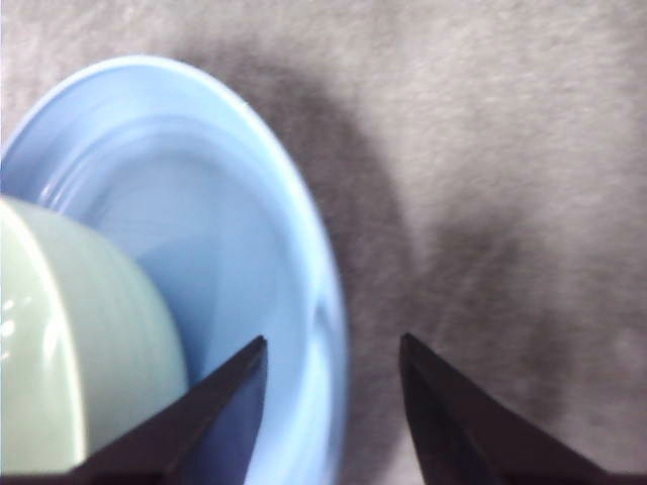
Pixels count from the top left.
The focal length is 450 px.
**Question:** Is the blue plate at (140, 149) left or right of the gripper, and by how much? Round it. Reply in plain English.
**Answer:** Laterally, the blue plate at (140, 149) lies away from the gripper tips by 8 cm left.

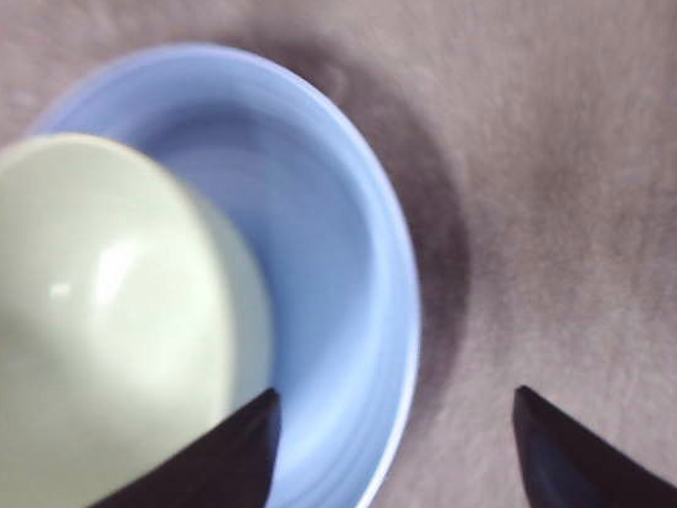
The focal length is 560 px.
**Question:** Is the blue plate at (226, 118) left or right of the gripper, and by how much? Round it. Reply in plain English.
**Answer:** Laterally, the blue plate at (226, 118) lies away from the gripper tips by 7 cm left.

